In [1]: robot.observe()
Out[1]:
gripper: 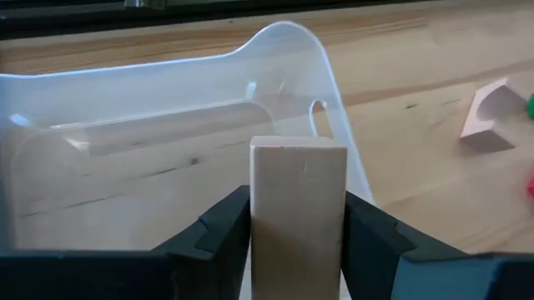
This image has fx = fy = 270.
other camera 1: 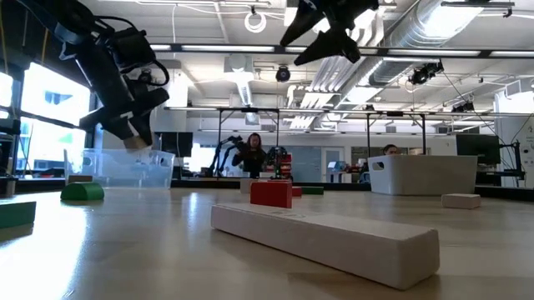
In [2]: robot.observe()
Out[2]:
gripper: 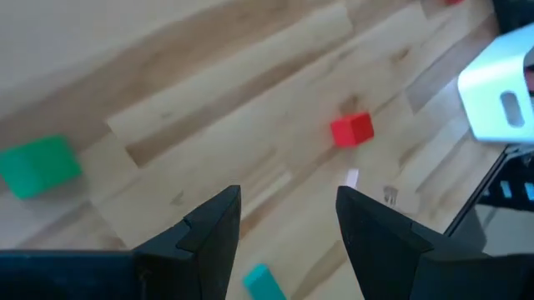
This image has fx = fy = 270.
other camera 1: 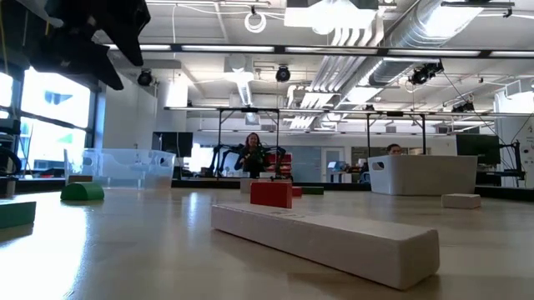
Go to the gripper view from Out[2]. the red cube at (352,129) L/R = Right
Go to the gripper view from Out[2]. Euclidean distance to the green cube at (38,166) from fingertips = 0.167 meters
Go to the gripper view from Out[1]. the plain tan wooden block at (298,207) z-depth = 0.083 meters
